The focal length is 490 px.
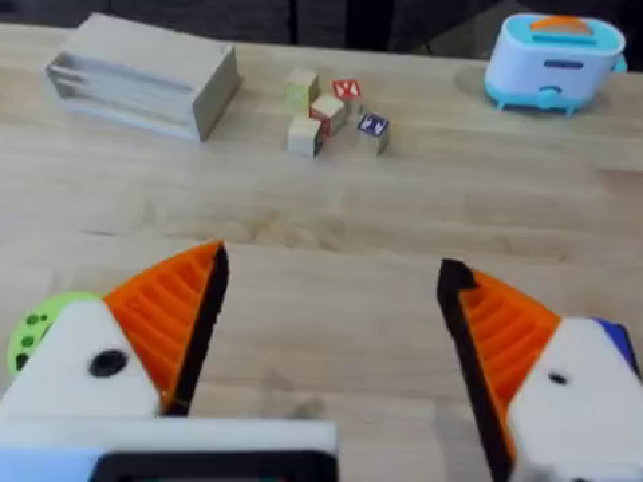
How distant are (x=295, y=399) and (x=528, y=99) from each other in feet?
1.426

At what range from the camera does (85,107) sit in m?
0.570

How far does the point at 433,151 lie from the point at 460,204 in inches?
3.03

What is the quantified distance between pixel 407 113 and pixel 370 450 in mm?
387

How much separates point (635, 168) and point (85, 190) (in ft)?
1.994

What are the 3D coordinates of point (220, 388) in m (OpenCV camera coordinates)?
(-0.084, 0.122, 0.408)

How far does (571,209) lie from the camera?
0.519 metres

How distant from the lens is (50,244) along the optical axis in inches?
18.82

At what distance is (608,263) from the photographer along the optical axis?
0.484m

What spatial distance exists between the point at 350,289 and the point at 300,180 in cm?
14.0

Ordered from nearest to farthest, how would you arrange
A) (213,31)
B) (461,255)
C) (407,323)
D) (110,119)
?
(407,323) → (461,255) → (110,119) → (213,31)

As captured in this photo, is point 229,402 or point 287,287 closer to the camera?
point 229,402

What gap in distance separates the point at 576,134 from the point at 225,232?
0.428 metres

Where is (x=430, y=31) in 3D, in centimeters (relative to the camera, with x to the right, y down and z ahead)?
(48.7, -93.7, 216.5)

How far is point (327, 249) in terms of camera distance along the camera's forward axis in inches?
19.02

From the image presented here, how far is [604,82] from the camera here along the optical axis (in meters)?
0.635

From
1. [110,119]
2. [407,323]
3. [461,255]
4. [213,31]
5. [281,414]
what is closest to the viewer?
[281,414]

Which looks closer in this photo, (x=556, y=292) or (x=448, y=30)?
(x=556, y=292)

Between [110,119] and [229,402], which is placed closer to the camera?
[229,402]

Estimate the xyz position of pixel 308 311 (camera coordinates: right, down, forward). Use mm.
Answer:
(-12, 64, 448)

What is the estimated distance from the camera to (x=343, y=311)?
1.472 feet

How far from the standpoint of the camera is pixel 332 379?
0.415 metres

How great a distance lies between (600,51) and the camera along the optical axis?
52.3cm
